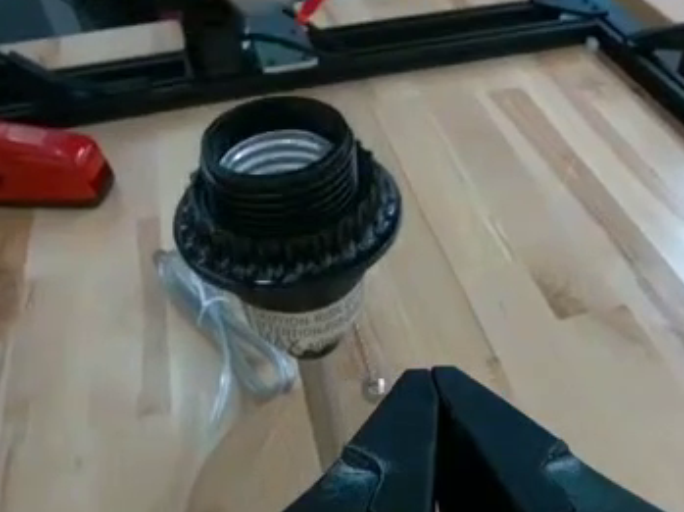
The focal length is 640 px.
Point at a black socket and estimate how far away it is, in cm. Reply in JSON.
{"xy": [289, 206], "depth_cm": 13.3}
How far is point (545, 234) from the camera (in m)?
0.445
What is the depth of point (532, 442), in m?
0.077
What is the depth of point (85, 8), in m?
1.925
